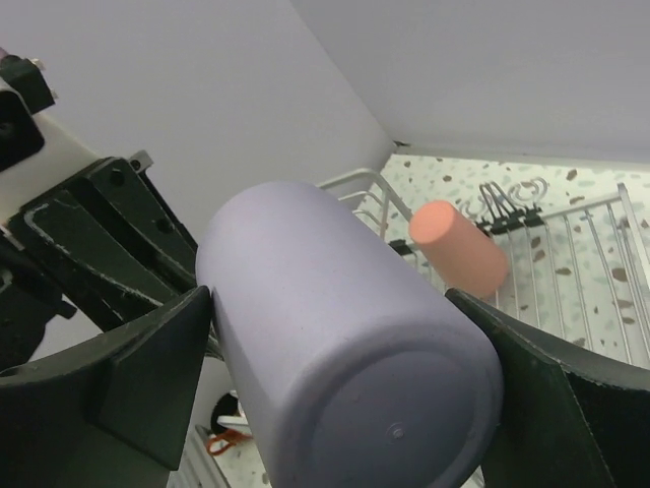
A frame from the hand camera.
**Does the dish rack located at (579,266) sit beyond the 30 cm mark from the camera?
(A) No (B) Yes**
B

**How far does point (317,314) lie from the point of view of this shot?
(A) 10 cm (B) 51 cm (C) 17 cm (D) 29 cm**
A

**What is the distance between the camera and the lavender cup located at (345,336)?
(A) 5 cm (B) 9 cm**
B

**Is point (1,162) more in the foreground than point (247,357)?
(A) No (B) Yes**
A

**How far is point (61,96) from where the picture was taken?
(A) 273 cm (B) 92 cm (C) 158 cm (D) 53 cm**
D

